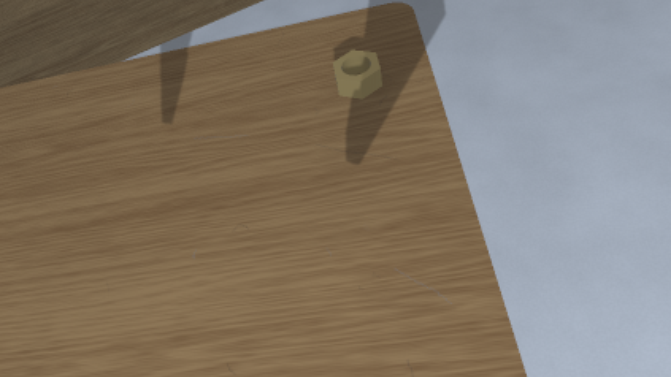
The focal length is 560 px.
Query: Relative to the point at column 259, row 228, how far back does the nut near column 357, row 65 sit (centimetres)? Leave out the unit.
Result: 4.4
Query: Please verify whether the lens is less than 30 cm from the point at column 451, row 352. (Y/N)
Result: Y
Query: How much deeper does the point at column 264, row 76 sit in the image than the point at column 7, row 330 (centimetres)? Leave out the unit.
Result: 7.0
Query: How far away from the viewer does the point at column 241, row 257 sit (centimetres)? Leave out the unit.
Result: 20.5
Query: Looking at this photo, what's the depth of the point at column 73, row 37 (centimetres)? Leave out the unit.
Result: 186.8
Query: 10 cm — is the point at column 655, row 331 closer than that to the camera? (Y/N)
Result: N
